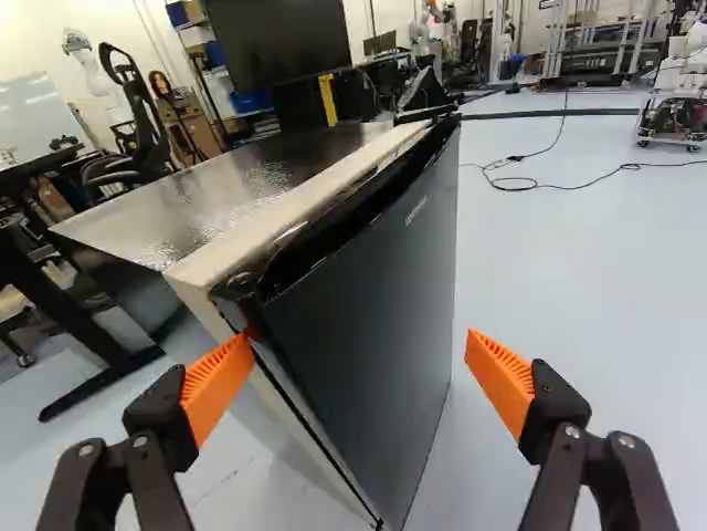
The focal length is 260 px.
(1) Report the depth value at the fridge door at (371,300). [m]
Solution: It's about 0.267 meters away.
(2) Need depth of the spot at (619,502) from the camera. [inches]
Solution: Maybe 3.5 inches.
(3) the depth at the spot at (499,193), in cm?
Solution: About 192.3 centimeters from the camera.
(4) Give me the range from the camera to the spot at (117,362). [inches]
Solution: I'd say 43.6 inches.
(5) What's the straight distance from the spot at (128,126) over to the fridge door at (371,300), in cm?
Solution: Looks like 359.8 centimeters.
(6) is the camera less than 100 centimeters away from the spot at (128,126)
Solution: No.
